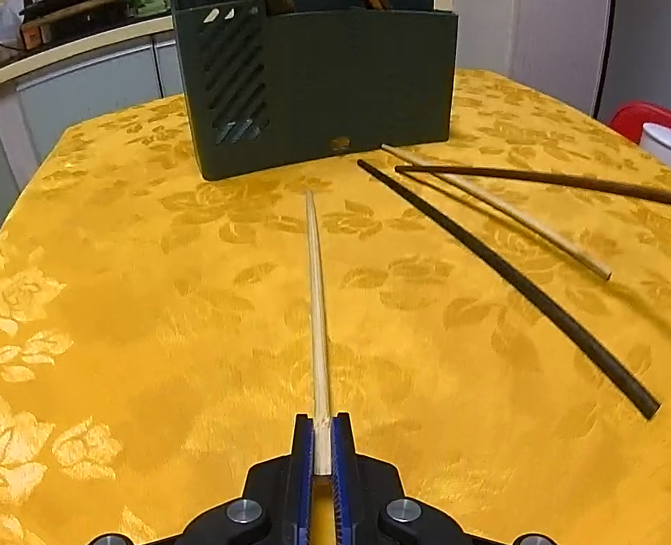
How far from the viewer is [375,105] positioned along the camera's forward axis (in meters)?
0.308

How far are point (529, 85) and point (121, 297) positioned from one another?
3.230ft

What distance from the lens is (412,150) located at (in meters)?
0.335

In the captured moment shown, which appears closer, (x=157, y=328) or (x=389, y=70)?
(x=157, y=328)

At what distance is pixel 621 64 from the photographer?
5.526 ft

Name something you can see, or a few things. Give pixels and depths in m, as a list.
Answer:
- black chopstick (520, 282): 0.199 m
- pale bamboo chopstick (316, 294): 0.194 m

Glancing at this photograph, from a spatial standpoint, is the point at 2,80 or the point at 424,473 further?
the point at 2,80

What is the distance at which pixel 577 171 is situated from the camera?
0.321 m

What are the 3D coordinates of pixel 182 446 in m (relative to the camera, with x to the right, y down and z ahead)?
(-0.054, 0.060, 0.135)

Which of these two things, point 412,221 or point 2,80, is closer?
point 412,221

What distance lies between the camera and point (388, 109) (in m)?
0.315

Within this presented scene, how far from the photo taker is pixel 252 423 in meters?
0.143

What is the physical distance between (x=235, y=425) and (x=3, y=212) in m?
1.040

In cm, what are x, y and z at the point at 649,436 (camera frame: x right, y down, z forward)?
(12.9, 6.1, 13.0)

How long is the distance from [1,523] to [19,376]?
0.245ft

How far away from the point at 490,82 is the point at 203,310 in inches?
22.28

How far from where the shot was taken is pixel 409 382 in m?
0.157

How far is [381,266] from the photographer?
21.3 cm
